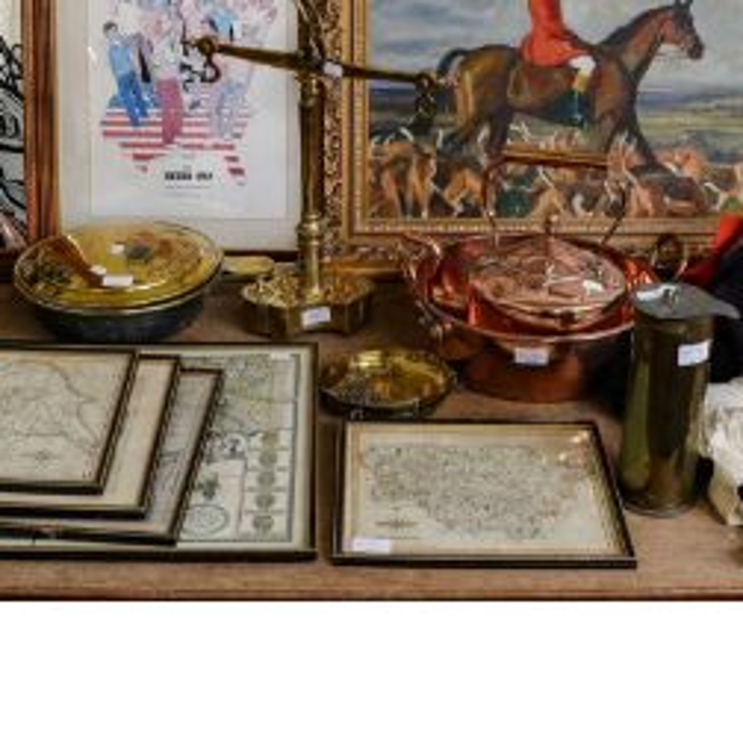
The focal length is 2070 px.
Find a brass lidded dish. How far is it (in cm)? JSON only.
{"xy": [119, 281], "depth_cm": 269.6}
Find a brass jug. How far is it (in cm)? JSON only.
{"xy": [667, 396], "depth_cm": 234.9}
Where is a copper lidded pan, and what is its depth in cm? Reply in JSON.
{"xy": [526, 299], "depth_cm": 255.1}
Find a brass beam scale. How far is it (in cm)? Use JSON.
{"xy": [311, 72], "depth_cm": 270.2}
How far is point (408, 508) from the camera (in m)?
2.35
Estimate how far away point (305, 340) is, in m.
2.72
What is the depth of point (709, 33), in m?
2.83
